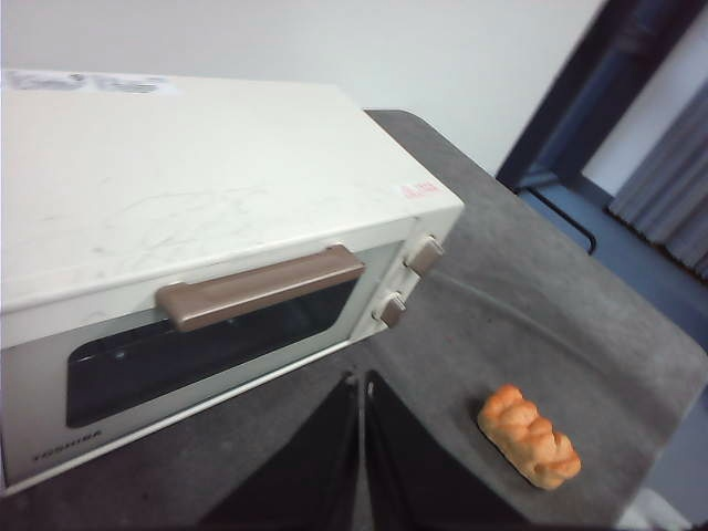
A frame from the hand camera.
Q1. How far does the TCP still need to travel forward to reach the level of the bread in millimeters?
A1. ~304 mm

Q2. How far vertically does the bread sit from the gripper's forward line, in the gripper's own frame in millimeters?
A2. 262 mm down

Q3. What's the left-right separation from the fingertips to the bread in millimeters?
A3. 162 mm to the right

